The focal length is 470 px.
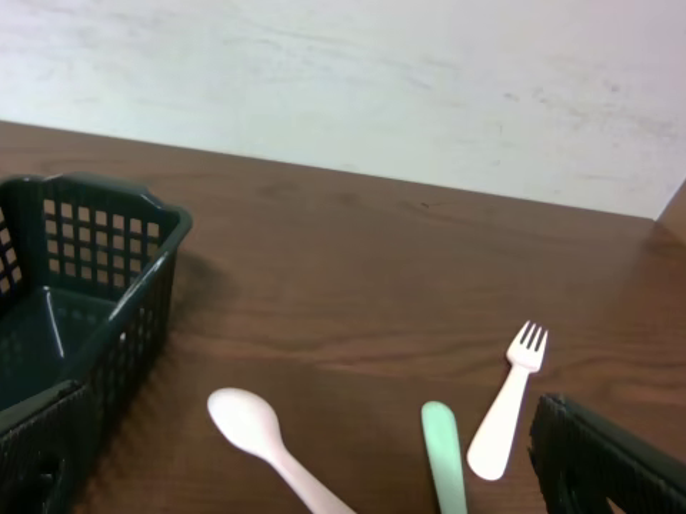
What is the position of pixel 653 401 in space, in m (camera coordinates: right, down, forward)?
(0.233, 0.109, 0.364)

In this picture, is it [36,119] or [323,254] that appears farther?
[36,119]

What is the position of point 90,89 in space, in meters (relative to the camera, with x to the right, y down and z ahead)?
(-0.296, -0.197, 0.520)

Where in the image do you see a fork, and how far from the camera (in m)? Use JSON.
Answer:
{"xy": [508, 400], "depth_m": 0.330}

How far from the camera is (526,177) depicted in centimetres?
62.5

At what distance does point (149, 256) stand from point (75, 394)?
22.5 cm

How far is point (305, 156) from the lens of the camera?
586mm

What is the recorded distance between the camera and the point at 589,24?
0.519 metres

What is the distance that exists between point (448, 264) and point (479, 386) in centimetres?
15.6

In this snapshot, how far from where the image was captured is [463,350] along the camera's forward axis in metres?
0.368

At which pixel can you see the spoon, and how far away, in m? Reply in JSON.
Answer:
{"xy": [265, 430], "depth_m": 0.268}

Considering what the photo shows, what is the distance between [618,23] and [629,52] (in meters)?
0.038

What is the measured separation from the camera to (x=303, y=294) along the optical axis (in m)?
0.385

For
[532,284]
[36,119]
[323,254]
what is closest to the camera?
[323,254]

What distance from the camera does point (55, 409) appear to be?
0.082 meters

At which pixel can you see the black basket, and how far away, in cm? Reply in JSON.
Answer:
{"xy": [130, 306], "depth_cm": 22.3}

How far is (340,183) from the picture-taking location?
579mm

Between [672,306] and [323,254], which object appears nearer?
[323,254]

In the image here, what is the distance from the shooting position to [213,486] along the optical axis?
0.237 m

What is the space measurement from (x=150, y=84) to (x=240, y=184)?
0.158 meters
